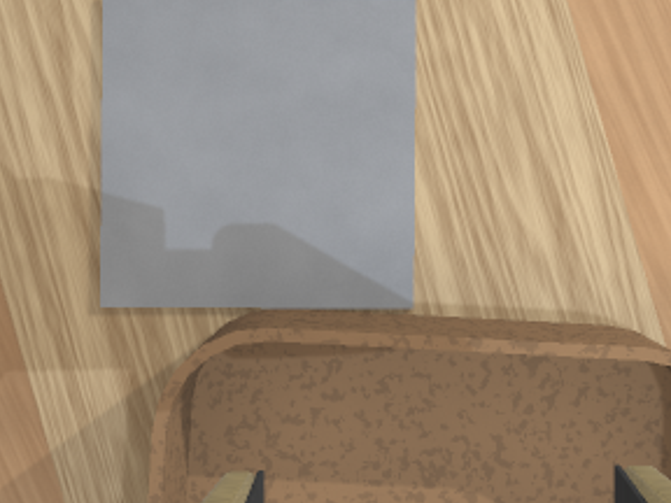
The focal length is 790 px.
**Question:** How far do the fingertips need to slide left or right to match up with the tile at (257, 152)?
**Answer:** left: 5 cm

**Question:** Going 6 cm along the direction the fingers point: short of the tray at (441, 466) still?
**Answer:** yes

**Question:** vertical gripper-frame offset to the tile at (257, 152)?
**Answer:** up: 7 cm

**Question:** Compute the depth of the tile at (257, 152) in camera coordinates.
**Answer:** 27 cm

